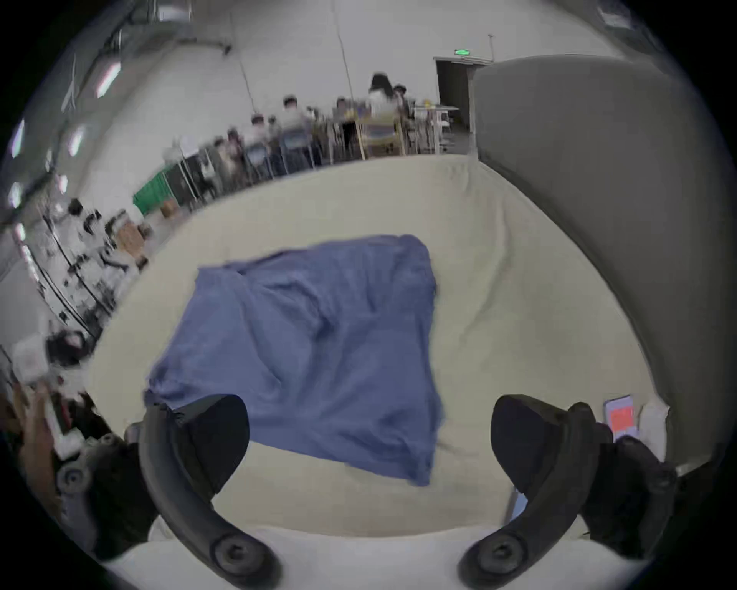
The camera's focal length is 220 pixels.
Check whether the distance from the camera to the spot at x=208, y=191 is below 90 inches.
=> Nope.
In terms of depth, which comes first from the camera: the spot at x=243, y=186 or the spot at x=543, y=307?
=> The spot at x=543, y=307.
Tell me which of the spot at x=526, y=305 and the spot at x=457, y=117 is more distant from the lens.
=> The spot at x=457, y=117.
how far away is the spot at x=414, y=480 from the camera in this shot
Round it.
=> 8 inches.
